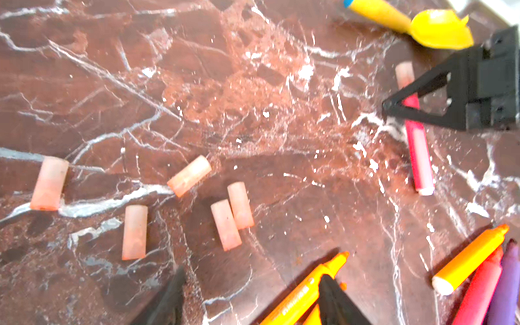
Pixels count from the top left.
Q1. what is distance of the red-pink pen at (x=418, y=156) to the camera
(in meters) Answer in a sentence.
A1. The red-pink pen at (x=418, y=156) sits 0.246 m from the camera.

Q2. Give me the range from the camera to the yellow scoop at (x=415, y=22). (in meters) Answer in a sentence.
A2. From the viewpoint of this photo, the yellow scoop at (x=415, y=22) is 0.339 m away.

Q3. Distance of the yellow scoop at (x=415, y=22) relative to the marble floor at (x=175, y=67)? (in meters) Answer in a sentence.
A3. Going straight from the marble floor at (x=175, y=67) to the yellow scoop at (x=415, y=22) covers 0.352 m.

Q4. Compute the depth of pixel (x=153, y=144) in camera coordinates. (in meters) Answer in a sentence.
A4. Along the camera's viewing axis, pixel (x=153, y=144) is 0.196 m out.

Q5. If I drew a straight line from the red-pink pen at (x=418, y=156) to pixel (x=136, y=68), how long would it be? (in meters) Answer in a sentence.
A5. Pixel (x=136, y=68) lies at a distance from the red-pink pen at (x=418, y=156) of about 0.305 m.

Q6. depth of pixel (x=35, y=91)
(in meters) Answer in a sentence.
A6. Pixel (x=35, y=91) lies at roughly 0.185 m from the camera.

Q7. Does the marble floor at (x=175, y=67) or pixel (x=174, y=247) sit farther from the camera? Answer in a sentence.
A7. Between pixel (x=174, y=247) and the marble floor at (x=175, y=67), the one that lies farther from the camera is the marble floor at (x=175, y=67).

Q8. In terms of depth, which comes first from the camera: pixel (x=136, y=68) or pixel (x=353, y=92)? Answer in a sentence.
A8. In the comparison between pixel (x=136, y=68) and pixel (x=353, y=92), the closer to the camera is pixel (x=136, y=68).

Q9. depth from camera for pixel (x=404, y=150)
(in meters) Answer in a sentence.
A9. The photo places pixel (x=404, y=150) at a depth of 0.265 m.

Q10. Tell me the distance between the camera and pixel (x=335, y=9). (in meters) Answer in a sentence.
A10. The photo places pixel (x=335, y=9) at a depth of 0.316 m.

